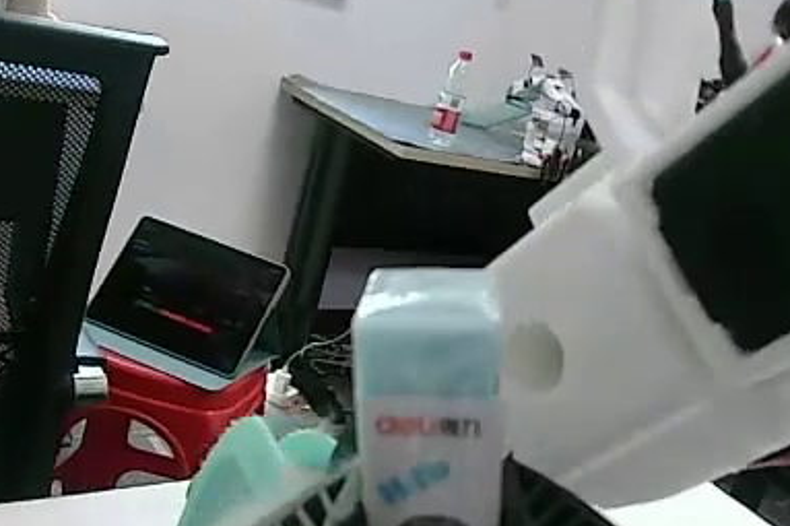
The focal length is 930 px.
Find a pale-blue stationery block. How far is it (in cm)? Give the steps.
Location: (432, 405)
Edge pixels: (366, 511), (500, 506)
Size in the image = √((500 - 366)² + (511 - 506)²) = 134 px
Actual size ≈ 1.7 cm
Distance = focal length · actual size / size in the image = 930 · 1.7 / 134 = 11.8 cm
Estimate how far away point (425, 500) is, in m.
0.118
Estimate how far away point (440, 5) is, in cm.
229.9
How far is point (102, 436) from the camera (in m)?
1.239
